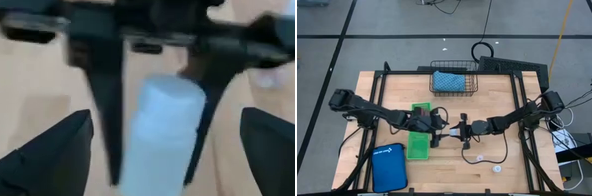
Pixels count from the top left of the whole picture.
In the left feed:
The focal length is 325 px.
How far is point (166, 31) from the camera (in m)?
0.170
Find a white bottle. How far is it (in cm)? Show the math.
Position in the image: (158, 138)
Opposite edges: (128, 135), (193, 150)
Size in the image = √((193 − 128)² + (150 − 135)²) = 67 px
Physical size ≈ 3.2 cm
Distance from the camera = focal length × physical size / size in the image = 325 × 3.2 / 67 = 15.5 cm
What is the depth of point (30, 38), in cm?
18.4
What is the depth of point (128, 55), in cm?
37.2
